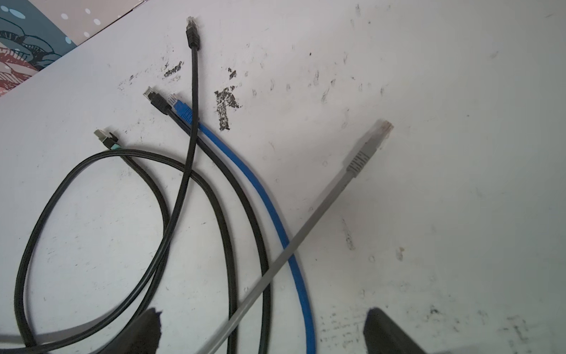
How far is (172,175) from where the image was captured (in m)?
0.23

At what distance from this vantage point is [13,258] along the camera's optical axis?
0.804 feet

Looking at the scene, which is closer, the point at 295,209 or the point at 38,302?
the point at 295,209

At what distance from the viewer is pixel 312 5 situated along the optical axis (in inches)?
9.76

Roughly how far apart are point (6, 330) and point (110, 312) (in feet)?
0.45

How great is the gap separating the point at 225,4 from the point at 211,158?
0.19m

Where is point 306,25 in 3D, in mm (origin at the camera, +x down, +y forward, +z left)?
(-140, 242, -22)

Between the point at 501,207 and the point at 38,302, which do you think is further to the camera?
the point at 38,302

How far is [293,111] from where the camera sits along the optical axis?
21.6cm

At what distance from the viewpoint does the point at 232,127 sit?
0.742 ft

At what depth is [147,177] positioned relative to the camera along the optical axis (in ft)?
0.73

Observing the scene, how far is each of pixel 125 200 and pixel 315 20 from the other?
25.4 cm

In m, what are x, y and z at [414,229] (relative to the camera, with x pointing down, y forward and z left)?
(0.033, 0.166, -0.087)

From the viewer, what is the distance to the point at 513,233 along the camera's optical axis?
15.4cm

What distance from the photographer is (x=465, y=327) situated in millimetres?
144

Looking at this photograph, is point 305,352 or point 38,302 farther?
point 38,302

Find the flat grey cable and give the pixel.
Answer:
[292,247]

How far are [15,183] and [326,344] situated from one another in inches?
16.10
